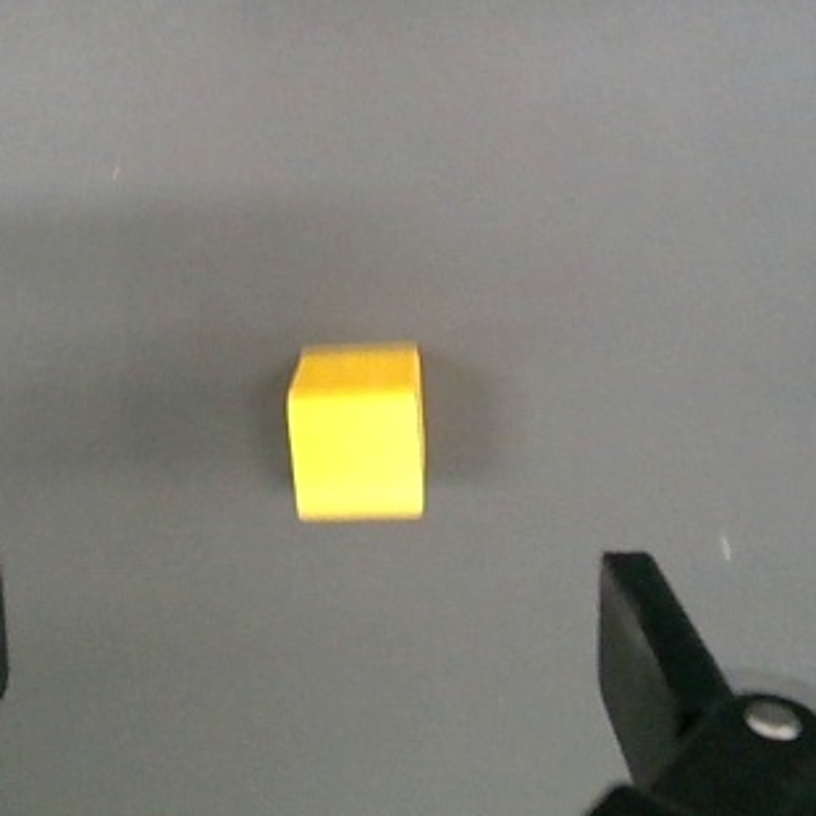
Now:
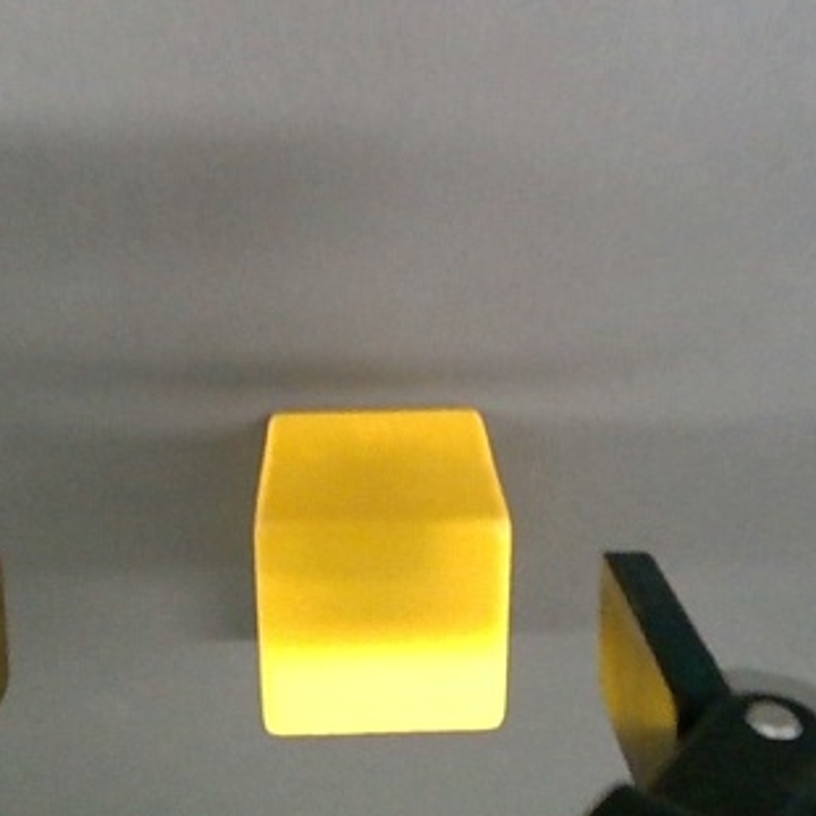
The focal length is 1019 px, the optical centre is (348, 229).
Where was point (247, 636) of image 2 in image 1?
[297, 481]
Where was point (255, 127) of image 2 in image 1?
[286, 195]
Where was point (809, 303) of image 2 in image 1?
[604, 281]
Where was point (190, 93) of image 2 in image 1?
[251, 178]
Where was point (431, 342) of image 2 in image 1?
[389, 308]
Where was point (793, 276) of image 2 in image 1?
[593, 266]
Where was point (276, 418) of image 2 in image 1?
[305, 352]
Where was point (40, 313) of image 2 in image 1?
[177, 298]
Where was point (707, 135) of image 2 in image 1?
[533, 189]
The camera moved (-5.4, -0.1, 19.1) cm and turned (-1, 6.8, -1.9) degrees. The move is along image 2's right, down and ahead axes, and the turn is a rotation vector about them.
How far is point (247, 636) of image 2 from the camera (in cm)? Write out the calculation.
Same point in image 1: (297, 481)
Lens distortion: small
With the camera's turn undone = (297, 481) rotated by (1, -6.8, 1.9) degrees = (167, 462)
Disparity in y = 462 - 636 = -174 px
Pixels from centre = 462 - 229 = 233 px
Depth = (focal length * move down - pixels from centre * move ahead) / disparity = (1019 * (-0.1) - 233 * 19.1) / (-174) = (-101.9 - 4450.3) / (-174) = -4552.2 / (-174) = 26.2 cm
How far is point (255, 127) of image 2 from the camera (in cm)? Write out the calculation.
Same point in image 1: (286, 195)
Lens distortion: small
With the camera's turn undone = (286, 195) rotated by (1, -6.8, 1.9) degrees = (165, 172)
Disparity in x = 165 - 255 = -90 px
Pixels from centre = 165 - 348 = -183 px
Depth = (focal length * move right - pixels from centre * move ahead) / disparity = (1019 * (-5.4) - (-183) * 19.1) / (-90) = (-5502.6 - (-3495.3)) / (-90) = -2007.3 / (-90) = 22.3 cm
